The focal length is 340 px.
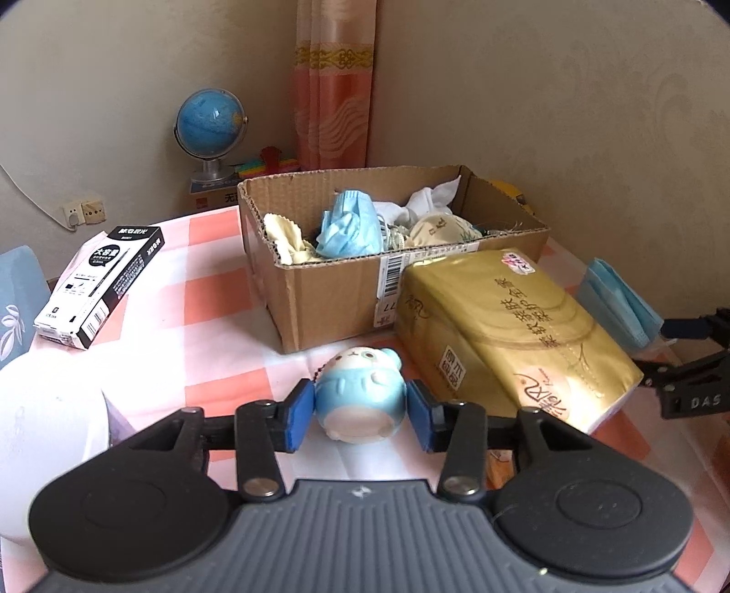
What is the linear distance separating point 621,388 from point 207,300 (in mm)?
286

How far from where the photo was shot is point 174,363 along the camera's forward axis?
0.669ft

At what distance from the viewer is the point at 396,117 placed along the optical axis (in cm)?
65.4

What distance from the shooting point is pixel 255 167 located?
0.959 metres

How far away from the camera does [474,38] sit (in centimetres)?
38.3

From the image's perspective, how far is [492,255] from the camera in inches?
8.26

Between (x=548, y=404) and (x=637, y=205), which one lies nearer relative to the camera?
(x=548, y=404)

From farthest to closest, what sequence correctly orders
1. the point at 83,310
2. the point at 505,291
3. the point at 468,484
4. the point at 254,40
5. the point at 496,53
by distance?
the point at 254,40 > the point at 496,53 > the point at 83,310 > the point at 505,291 > the point at 468,484

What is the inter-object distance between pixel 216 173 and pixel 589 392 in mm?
1059

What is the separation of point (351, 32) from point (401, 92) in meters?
0.195

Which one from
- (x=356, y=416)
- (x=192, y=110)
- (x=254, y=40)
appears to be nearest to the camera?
(x=356, y=416)

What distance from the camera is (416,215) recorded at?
0.301 meters

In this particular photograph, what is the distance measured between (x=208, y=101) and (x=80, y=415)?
3.046 ft

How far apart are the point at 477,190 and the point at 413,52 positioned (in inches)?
17.21

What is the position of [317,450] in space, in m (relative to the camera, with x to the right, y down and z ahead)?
(-0.023, 0.076, 0.168)

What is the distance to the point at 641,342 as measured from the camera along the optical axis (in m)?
0.181

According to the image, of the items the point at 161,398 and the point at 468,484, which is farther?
the point at 161,398

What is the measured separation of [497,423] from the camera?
0.098m

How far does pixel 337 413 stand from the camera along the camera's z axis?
12.6cm

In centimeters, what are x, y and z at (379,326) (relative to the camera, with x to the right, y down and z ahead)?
(1.3, 1.4, 22.9)

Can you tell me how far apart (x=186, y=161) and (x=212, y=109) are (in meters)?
0.283

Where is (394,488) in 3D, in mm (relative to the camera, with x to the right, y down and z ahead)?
(7, 36, 60)

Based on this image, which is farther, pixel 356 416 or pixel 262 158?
pixel 262 158
